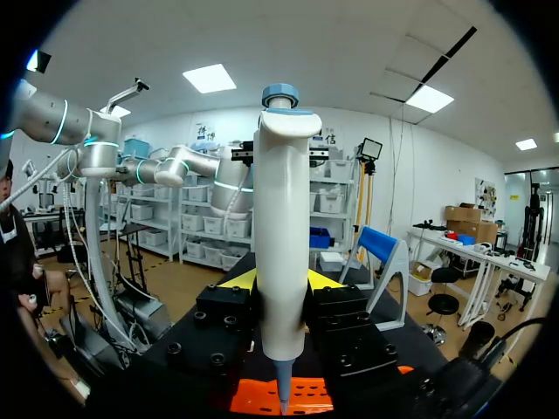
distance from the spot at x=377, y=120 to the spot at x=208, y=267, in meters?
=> 3.58 meters
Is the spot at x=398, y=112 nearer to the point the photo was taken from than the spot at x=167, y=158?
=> no
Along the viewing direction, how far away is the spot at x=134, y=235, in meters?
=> 2.59 meters
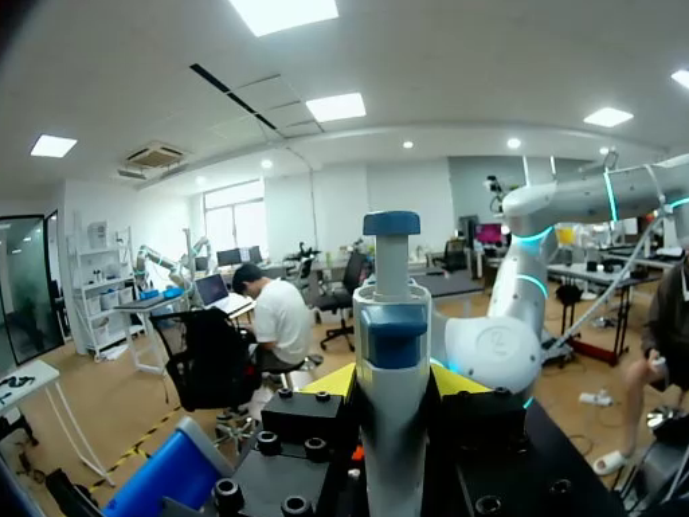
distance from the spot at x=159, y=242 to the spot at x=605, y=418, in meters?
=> 6.43 meters
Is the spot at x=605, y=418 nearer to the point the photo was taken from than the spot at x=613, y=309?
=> yes
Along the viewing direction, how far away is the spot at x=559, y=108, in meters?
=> 2.43 meters
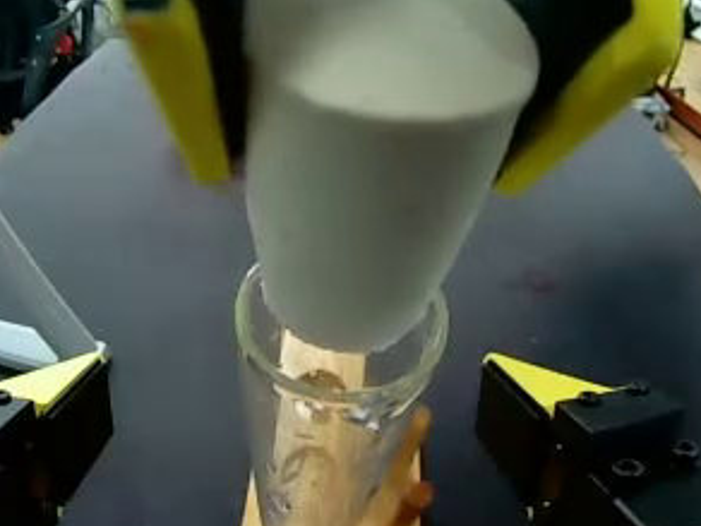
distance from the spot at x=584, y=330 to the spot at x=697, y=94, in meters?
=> 2.95 meters
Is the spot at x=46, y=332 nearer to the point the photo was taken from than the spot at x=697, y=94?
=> yes
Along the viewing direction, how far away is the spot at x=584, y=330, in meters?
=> 0.31 meters
